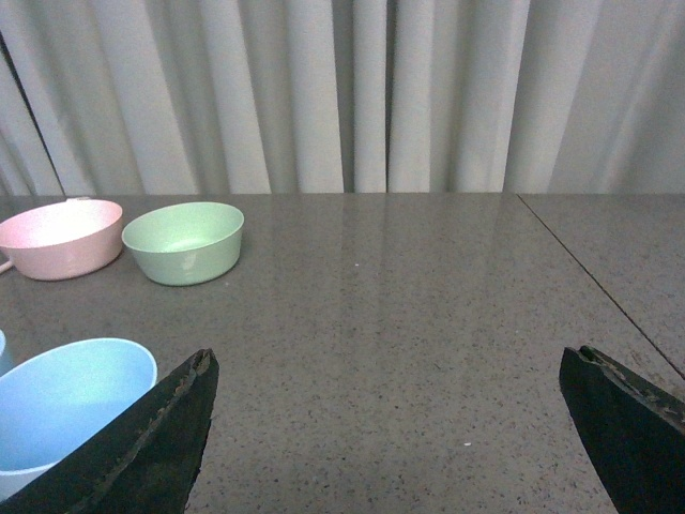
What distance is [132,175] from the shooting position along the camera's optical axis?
2.146 ft

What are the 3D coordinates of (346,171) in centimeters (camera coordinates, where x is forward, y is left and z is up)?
(64.4, -0.5, 13.6)

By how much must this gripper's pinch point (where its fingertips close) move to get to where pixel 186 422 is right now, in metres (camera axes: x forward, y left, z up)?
(-0.018, 0.038, -0.009)

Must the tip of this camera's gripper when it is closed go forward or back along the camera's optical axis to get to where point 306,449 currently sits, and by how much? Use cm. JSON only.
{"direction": "forward", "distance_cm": 15.5}

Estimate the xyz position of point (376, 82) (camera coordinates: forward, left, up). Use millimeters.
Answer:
(556, -43, 235)

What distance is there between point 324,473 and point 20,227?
0.43 m

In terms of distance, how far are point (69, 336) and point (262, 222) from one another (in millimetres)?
257

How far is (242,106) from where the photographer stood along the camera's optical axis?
57.0 centimetres

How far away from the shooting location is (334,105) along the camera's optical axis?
57.8 centimetres

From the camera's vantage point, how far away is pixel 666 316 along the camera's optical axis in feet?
1.20

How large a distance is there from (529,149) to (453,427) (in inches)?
18.74

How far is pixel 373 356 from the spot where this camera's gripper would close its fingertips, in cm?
23.2

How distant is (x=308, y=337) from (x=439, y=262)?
0.583 ft

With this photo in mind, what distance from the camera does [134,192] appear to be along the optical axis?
0.67m

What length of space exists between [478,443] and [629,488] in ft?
0.63

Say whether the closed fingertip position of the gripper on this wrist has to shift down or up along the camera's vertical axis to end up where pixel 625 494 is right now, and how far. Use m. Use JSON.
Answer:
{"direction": "down", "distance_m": 0.022}

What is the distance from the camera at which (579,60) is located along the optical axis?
1.769 ft

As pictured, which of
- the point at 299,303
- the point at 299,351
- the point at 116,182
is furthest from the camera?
the point at 116,182

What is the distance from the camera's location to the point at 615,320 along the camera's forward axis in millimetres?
363

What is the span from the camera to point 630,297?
0.39 m

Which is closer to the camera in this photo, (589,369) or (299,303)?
(589,369)

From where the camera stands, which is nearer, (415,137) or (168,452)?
(168,452)

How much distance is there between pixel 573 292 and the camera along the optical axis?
0.40 meters

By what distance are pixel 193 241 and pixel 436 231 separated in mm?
286

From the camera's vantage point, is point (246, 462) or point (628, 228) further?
point (628, 228)

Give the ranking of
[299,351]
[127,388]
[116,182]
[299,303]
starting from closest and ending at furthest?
[127,388], [299,351], [299,303], [116,182]

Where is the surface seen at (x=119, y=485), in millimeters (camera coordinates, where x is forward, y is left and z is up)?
(64, 34, -34)
